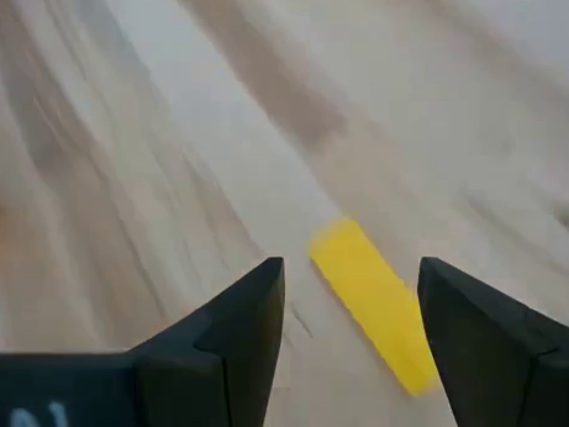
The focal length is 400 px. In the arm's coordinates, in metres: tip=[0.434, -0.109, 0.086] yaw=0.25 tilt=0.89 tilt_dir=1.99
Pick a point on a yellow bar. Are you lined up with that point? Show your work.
Yellow bar: at (373, 302)
Going straight down, the gripper lands at: (375, 340)
Gap right in the image ≈ 0.000 m
Gap up in the image ≈ 0.017 m
Image right, in the arm's axes = (cos(yaw), sin(yaw)) = (cos(0.25), sin(0.25)) = (0.969, 0.247)
Image up, in the arm's axes = (-sin(yaw), cos(yaw)) = (-0.247, 0.969)
Move = gap right × image right + gap up × image up = 0.000 × (0.969, 0.247) + 0.017 × (-0.247, 0.969) = (-0.004, 0.016) m
Goal = tip + move = (0.434, -0.109) + (-0.004, 0.016) = (0.430, -0.093) m
Distance to move = √((-0.004)² + 0.016²) = 0.016 m
Lined up (within 0.02 m)? 0.016 < 0.02, so yes
